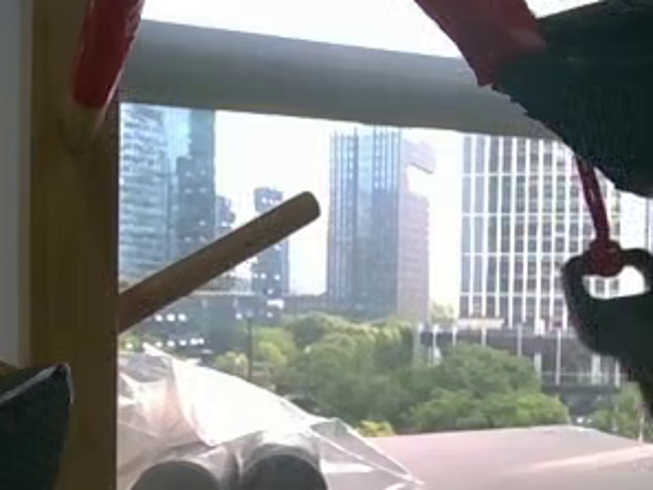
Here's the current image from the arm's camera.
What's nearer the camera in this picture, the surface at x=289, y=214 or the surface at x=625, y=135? the surface at x=625, y=135
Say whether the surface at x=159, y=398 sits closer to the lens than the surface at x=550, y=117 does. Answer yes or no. no
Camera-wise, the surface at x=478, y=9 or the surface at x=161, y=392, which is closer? the surface at x=478, y=9
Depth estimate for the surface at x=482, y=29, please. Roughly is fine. approximately 0.16 m
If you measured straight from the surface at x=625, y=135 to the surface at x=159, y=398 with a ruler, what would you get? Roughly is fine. approximately 0.41 m
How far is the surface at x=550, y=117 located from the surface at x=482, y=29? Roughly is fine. approximately 0.02 m
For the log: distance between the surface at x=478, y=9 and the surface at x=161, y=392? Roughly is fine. approximately 0.41 m
